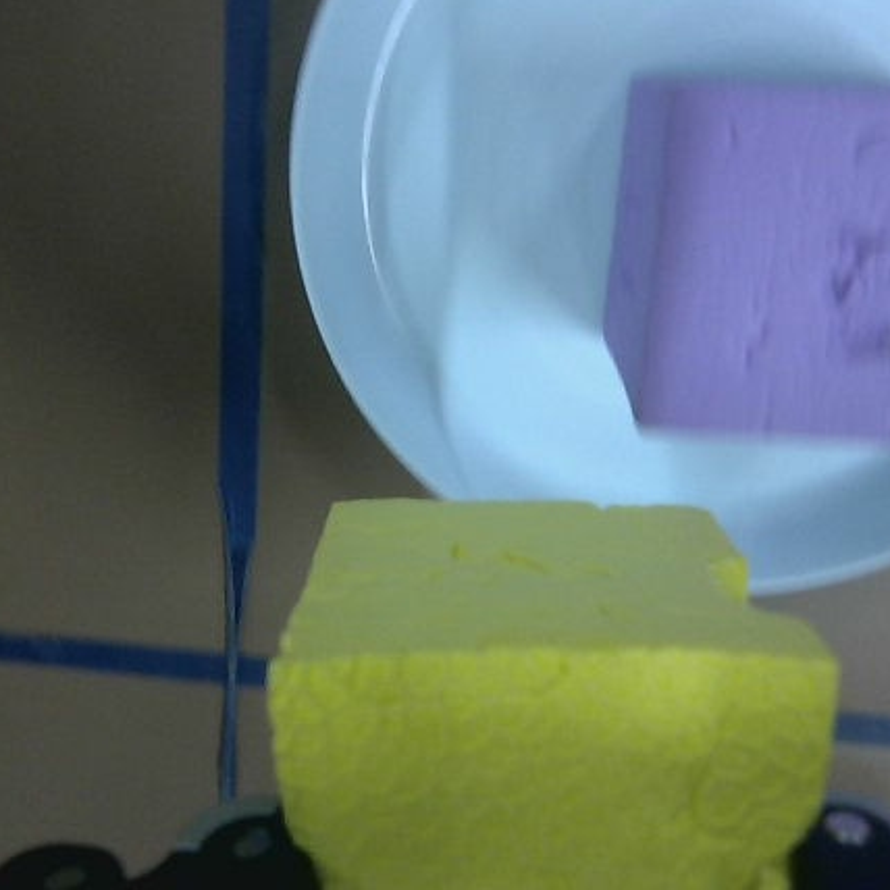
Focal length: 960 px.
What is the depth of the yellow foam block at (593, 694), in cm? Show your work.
Physical size: about 6.2 cm
Edge pixels: (269, 694), (836, 694)
Size in pixels = 836 - 269 = 567 px
Depth = focal length * physical size / size in pixels = 960 * 6.2 / 567 = 10.5 cm
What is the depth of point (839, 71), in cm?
21.4
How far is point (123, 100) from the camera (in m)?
0.225
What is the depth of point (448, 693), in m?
0.104
